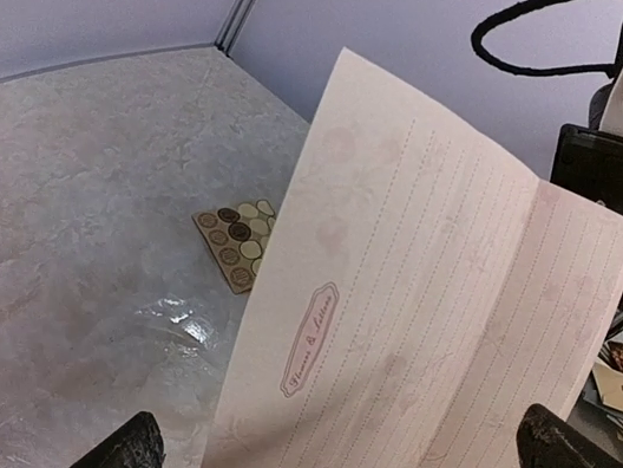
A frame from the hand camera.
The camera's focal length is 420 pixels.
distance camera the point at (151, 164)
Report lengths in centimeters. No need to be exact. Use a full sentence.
The photo places the point at (151, 164) at a depth of 50 cm.
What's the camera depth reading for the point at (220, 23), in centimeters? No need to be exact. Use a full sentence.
The point at (220, 23) has a depth from the camera of 81 cm.
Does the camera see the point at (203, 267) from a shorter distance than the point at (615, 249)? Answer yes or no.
No
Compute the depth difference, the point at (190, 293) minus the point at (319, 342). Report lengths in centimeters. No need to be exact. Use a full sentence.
Taking the point at (319, 342) as the reference, the point at (190, 293) is farther away by 30 cm.
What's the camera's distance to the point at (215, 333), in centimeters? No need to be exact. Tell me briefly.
The point at (215, 333) sits 39 cm from the camera.
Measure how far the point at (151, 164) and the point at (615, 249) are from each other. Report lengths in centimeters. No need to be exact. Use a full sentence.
Between the point at (151, 164) and the point at (615, 249), the distance is 50 cm.
